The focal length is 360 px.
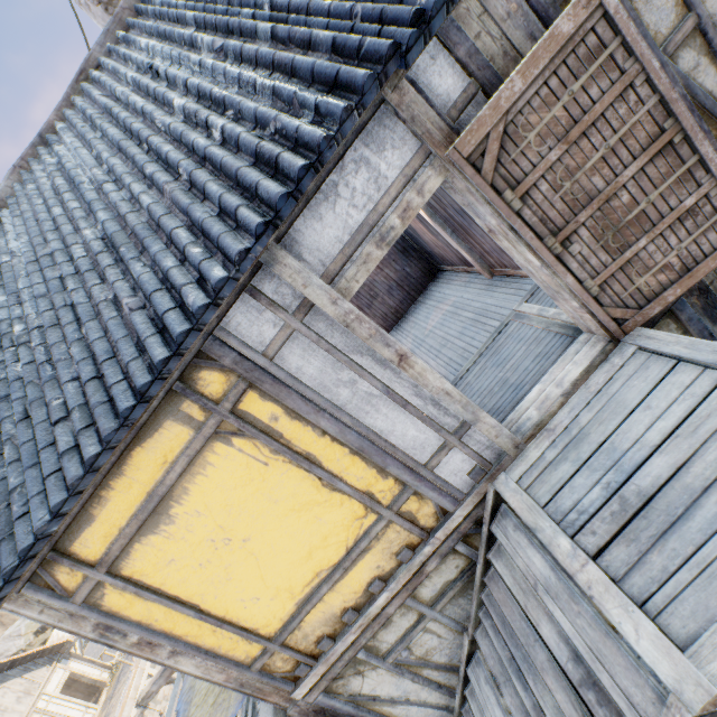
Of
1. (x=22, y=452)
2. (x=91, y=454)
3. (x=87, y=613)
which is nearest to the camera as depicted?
(x=91, y=454)

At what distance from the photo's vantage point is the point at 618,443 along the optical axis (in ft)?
8.70

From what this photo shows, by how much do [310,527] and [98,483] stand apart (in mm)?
1751

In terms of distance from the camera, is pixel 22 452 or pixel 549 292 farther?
pixel 549 292

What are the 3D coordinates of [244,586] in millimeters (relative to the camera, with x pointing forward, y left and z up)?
(3312, 1051, -2107)

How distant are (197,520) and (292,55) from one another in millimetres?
3491

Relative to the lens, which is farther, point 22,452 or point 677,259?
point 677,259

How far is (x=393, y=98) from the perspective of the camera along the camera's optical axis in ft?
7.88

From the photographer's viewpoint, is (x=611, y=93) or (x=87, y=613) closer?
(x=611, y=93)

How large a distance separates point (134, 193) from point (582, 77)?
3.23 meters

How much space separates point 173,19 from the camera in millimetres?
3559

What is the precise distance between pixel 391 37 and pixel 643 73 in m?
1.70

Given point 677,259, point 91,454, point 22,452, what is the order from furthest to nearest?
point 677,259, point 22,452, point 91,454

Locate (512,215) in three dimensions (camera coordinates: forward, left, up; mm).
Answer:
(2666, -1146, 1062)

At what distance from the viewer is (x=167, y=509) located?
2.98 metres

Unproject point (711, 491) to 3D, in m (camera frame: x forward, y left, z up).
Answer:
(2.07, -2.04, -0.77)

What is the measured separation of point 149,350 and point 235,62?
2.28 meters

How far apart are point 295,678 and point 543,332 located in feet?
15.2

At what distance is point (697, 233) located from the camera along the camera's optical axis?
272cm

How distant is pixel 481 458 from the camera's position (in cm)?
333

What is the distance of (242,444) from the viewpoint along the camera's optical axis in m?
2.94

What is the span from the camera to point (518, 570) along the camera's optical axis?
3.07 meters

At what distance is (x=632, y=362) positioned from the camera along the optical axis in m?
2.95
